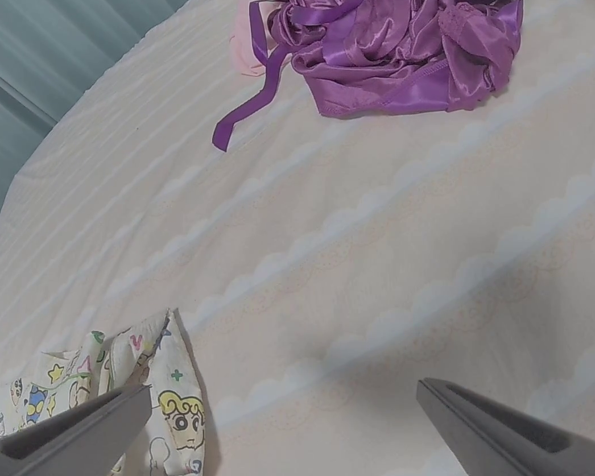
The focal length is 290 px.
Between the surface at (132,34) and the surface at (401,49), which is nearer the lens? Answer: The surface at (401,49).
Which is farther out, the surface at (314,235) or the surface at (261,169)? Answer: The surface at (261,169).
Looking at this photo, what's the depth of the surface at (387,152)? Answer: 20.8 cm.
Along the viewing direction, how far away is the surface at (131,191)? Answer: 34.5 cm.
depth of the surface at (76,89) Answer: 108.6 cm.
